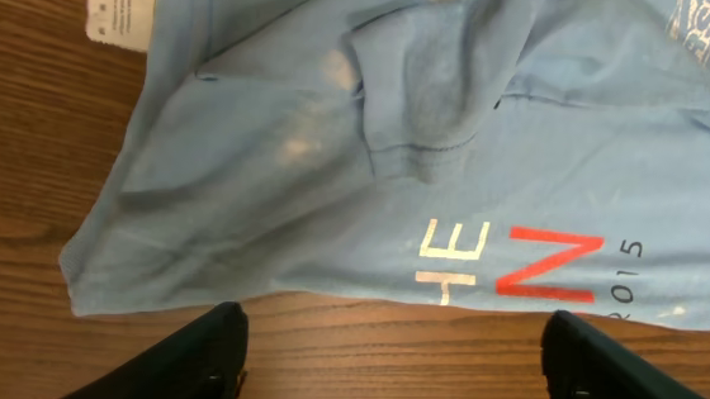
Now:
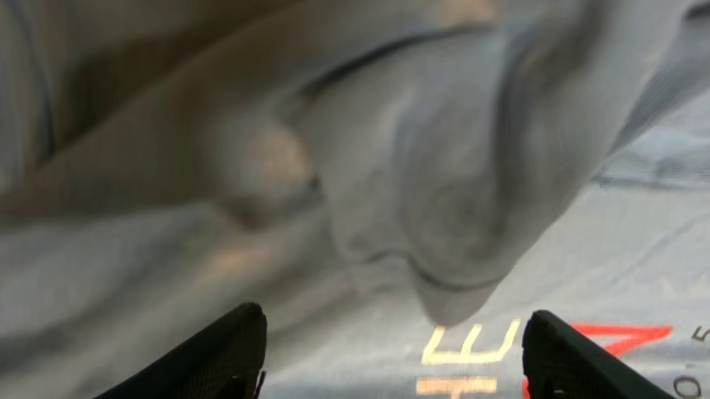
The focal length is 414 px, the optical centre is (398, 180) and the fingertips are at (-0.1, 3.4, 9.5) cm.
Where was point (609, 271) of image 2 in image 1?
[548, 183]
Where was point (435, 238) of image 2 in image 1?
[427, 119]
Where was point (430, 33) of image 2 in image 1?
out of view
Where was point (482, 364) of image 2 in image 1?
[464, 260]
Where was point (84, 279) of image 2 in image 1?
[208, 151]
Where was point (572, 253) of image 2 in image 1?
[520, 165]
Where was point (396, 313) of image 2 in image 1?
[402, 204]
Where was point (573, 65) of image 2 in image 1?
[496, 9]
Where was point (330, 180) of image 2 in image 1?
[368, 84]
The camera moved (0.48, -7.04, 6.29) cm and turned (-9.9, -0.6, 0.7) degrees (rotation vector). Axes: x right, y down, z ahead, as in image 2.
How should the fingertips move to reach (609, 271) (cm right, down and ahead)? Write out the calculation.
Same point in image 1: (548, 183)
Lens distortion: small
Without the rotation = (548, 183) rotated by (9.9, 0.6, -0.7) degrees = (555, 109)
Parallax in y = 109 - 271 = -162 px
Pixels from centre = 109 - 180 = -71 px
Depth = (focal length · move down - pixels from centre · move ahead) / parallax = (414 · (-7.04) - (-71) · 6.29) / (-162) = (-2914.56 - (-446.59)) / (-162) = -2467.97 / (-162) = 15.2 cm
Right of the camera = (x - centre x) · depth / focal length = (609 - 398) · 15.2 / 414 = 7.7 cm
Down from the camera = (y - centre y) · depth / focal length = (271 - 180) · 15.2 / 414 = 3.3 cm
Offset = (right, down, depth) - fingertips = (7.7, 3.3, 15.2) - (-0.1, 3.4, 9.5) = (7.8, -0.1, 5.7) cm
Would the fingertips close on that exact spot? no
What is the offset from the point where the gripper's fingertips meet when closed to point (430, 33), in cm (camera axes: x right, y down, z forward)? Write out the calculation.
Same point in image 1: out of view, so can't triangulate
Depth ≈ 9.5 cm
Right of the camera = (x - centre x) · depth / focal length = (430 - 398) · 9.5 / 414 = 0.7 cm
Down from the camera = (y - centre y) · depth / focal length = (33 - 180) · 9.5 / 414 = -3.4 cm
Offset = (right, down, depth) - fingertips = (0.7, -3.4, 9.5) - (-0.1, 3.4, 9.5) = (0.8, -6.8, 0.0) cm
Would the fingertips close on that exact spot? no
